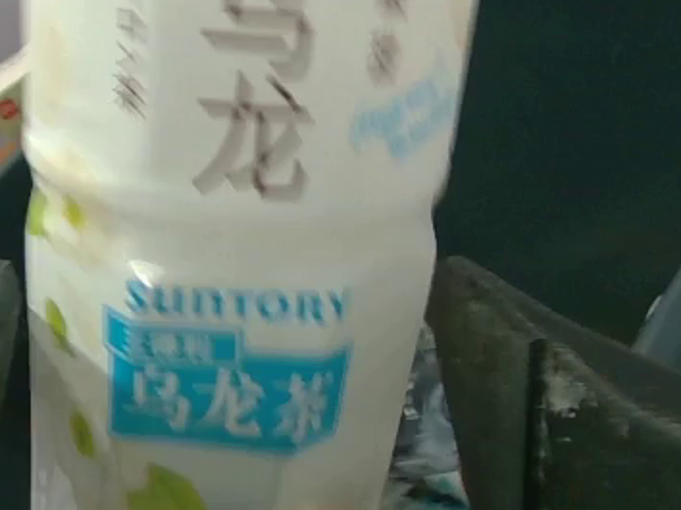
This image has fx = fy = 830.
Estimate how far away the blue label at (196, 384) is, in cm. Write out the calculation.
Physical size ≈ 3.3 cm
Opposite edges: (112, 371), (340, 408)
Apparent size = sqrt((340 - 112)^2 + (408 - 371)^2) = 231 px
Depth = focal length * physical size / apparent size = 830 * 3.3 / 231 = 11.9 cm
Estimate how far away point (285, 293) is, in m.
0.11
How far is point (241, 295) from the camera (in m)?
0.11
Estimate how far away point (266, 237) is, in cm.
10.8
